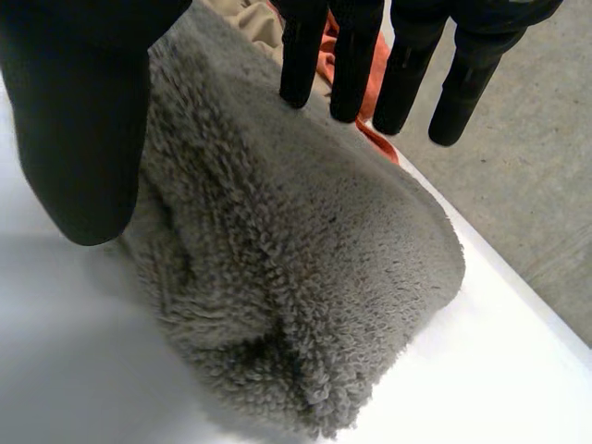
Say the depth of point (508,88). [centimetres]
68.3cm.
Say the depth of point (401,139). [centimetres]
82.4cm.
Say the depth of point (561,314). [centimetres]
57.7cm.
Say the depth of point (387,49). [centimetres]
53.2cm.
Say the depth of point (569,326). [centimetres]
56.7cm.
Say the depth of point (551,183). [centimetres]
61.3cm.
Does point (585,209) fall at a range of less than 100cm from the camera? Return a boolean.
True
